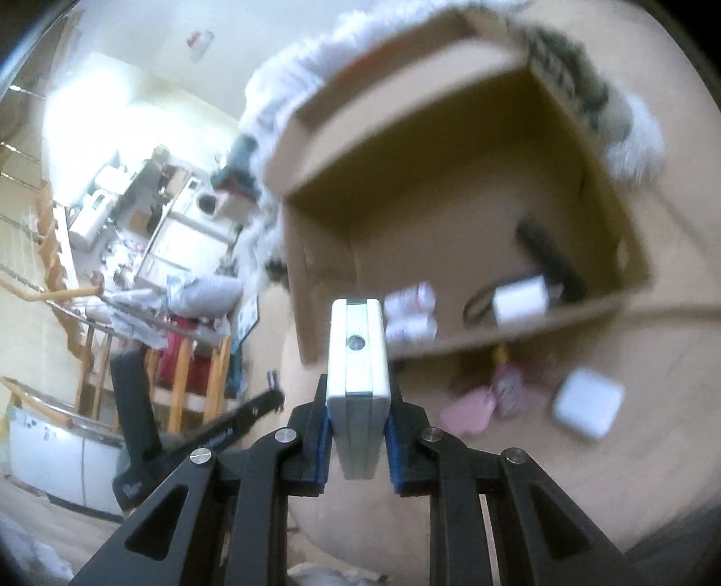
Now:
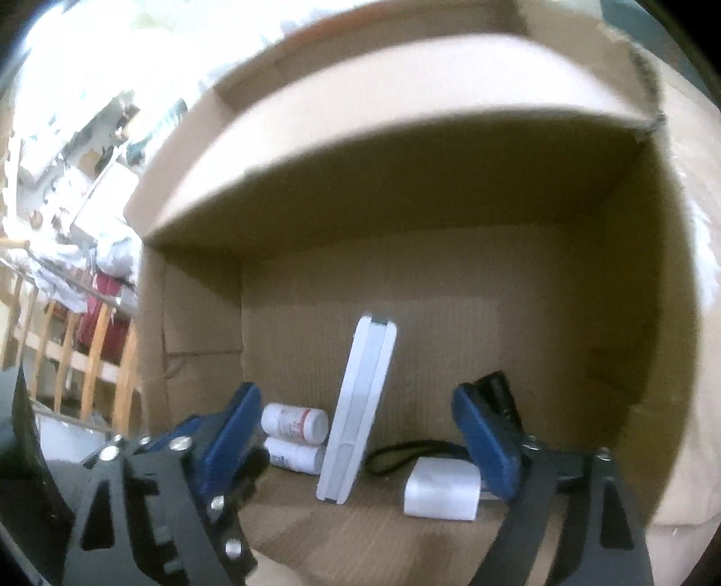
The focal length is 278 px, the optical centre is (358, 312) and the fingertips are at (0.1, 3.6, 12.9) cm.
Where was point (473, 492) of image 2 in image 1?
[540, 287]
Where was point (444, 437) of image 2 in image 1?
[510, 278]
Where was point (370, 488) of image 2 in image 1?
[472, 330]
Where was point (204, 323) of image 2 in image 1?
[330, 254]
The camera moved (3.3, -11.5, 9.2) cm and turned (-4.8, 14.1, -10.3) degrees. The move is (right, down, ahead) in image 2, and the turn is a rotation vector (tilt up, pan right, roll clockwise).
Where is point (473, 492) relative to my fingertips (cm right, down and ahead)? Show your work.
In image 1: (540, 287)
Lens distortion: too large to triangulate
Estimated depth: about 12.2 cm
Right of the camera: about 6.4 cm
Down from the camera: about 10.1 cm
From the fingertips = (right, down, depth) - fingertips = (6.4, 10.1, 12.2) - (0.1, 3.6, 12.9) = (6.3, 6.5, -0.7) cm
Between the fingers? no
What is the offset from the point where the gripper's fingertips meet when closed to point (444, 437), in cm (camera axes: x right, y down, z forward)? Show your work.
In image 1: (510, 278)
Lens distortion: too large to triangulate
Estimated depth: about 16.7 cm
Right of the camera: about 5.8 cm
Down from the camera: about 8.4 cm
From the fingertips = (right, down, depth) - fingertips = (5.8, 8.4, 16.7) - (0.1, 3.6, 12.9) = (5.7, 4.8, 3.8) cm
Between the fingers? no
